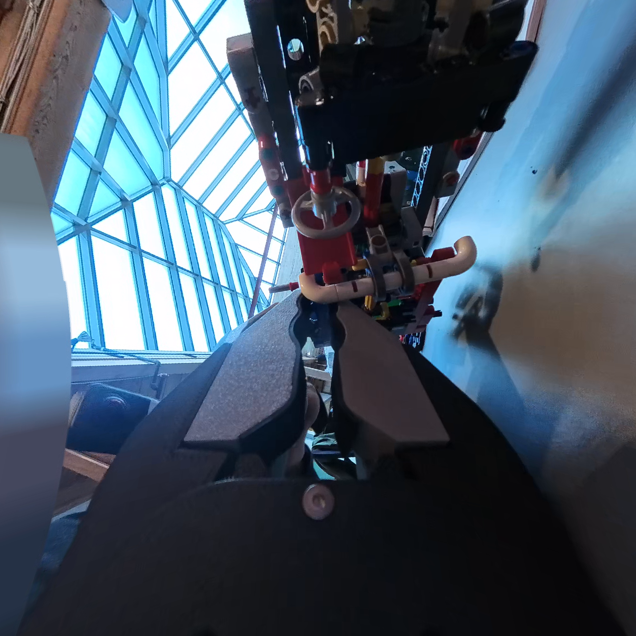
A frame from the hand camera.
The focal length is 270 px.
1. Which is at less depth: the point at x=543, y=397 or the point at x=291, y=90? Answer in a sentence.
Of the two, the point at x=543, y=397 and the point at x=291, y=90, the one nearest the camera is the point at x=543, y=397.
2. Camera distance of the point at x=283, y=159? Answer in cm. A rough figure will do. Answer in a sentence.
Seen from the camera, the point at x=283, y=159 lies at a depth of 10 centimeters.
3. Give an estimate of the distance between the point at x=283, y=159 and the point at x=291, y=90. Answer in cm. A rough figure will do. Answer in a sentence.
The 3D distance between the point at x=283, y=159 and the point at x=291, y=90 comes to 2 centimeters.
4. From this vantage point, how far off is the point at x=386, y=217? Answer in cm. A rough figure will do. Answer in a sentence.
The camera is separated from the point at x=386, y=217 by 12 centimeters.
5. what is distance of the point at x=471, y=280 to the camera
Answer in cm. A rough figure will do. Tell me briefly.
The point at x=471, y=280 is at a depth of 13 centimeters.
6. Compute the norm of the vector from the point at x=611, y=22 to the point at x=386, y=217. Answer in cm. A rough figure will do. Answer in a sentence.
The distance separating the point at x=611, y=22 and the point at x=386, y=217 is roughly 7 centimeters.
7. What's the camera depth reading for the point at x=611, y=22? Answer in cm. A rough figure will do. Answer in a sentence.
The z-distance from the camera to the point at x=611, y=22 is 6 centimeters.
